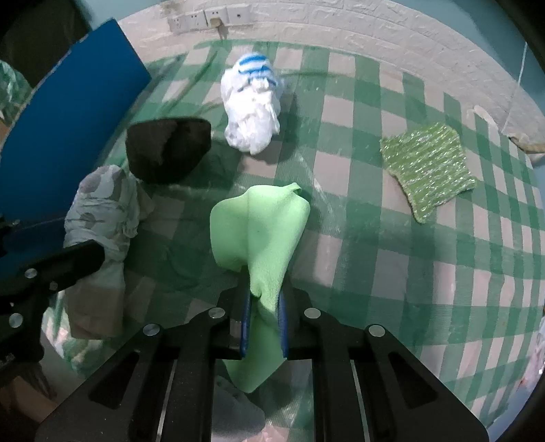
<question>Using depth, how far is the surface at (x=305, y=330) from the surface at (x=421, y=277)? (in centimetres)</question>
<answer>Somewhere around 11.1 cm.</answer>
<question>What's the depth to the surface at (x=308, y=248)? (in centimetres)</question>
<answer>The depth is 13.4 cm.</answer>
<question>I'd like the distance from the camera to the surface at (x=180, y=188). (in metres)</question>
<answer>The camera is 0.141 m from the surface at (x=180, y=188).</answer>
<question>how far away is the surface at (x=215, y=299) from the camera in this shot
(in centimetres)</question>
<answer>It's roughly 12.2 cm from the lens.</answer>
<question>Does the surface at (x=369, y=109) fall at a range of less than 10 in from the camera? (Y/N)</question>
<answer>Y</answer>
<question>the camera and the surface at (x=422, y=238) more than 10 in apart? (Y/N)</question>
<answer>N</answer>
